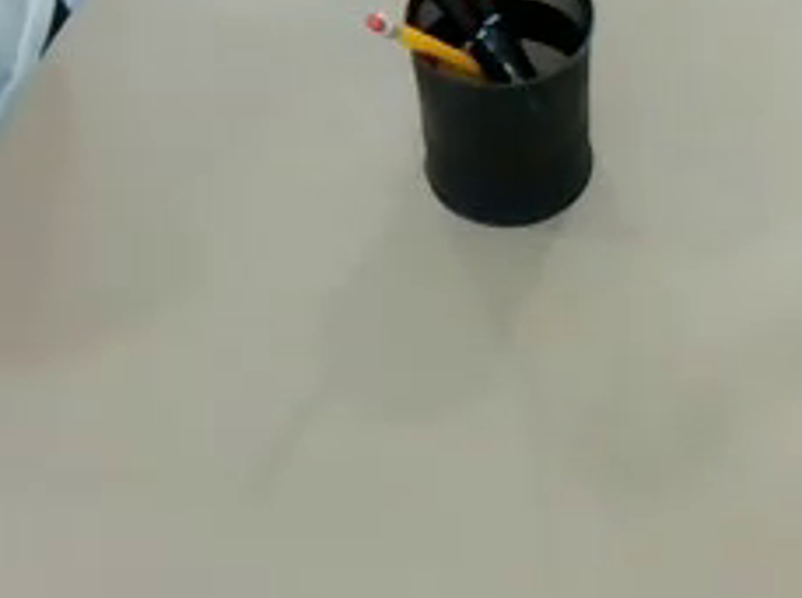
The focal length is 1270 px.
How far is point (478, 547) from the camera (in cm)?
52.2
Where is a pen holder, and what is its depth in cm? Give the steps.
Location: (509, 145)
Opposite edges: (417, 87), (585, 90)
Apparent size = sqrt((585 - 417)^2 + (90 - 87)^2) = 168 px
Real size ≈ 7.3 cm
Distance = focal length * real size / apparent size = 1270 * 7.3 / 168 = 55.2 cm
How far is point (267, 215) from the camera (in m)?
0.618
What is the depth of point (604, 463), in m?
0.531
